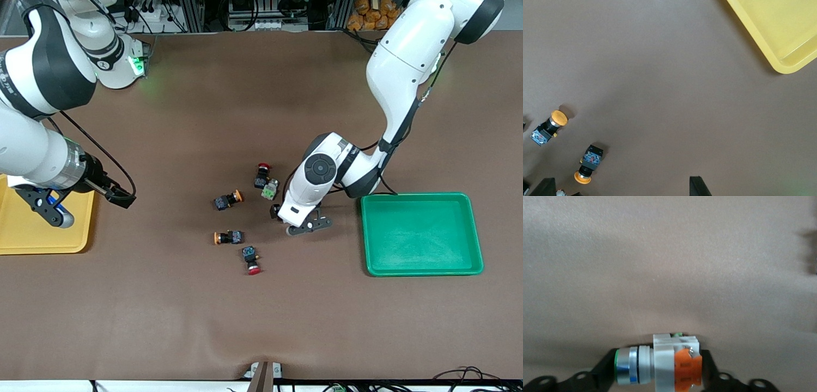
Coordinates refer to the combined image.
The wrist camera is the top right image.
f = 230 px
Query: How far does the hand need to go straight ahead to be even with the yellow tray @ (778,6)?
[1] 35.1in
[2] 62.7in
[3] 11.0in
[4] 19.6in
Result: 3
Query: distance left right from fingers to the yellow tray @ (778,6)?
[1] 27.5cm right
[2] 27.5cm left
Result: 1
